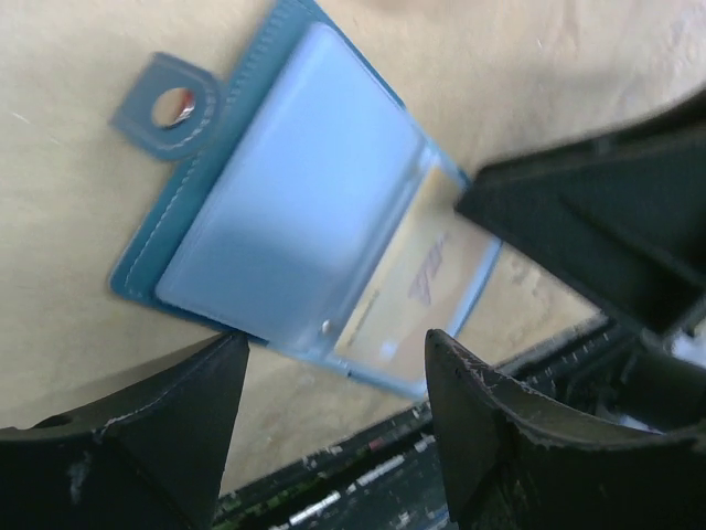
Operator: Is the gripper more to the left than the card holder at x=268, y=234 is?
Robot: Nope
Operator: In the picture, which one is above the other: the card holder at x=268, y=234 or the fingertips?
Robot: The card holder at x=268, y=234
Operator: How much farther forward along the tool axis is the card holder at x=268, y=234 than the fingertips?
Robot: 20 mm
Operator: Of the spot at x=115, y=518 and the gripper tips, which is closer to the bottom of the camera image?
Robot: The spot at x=115, y=518
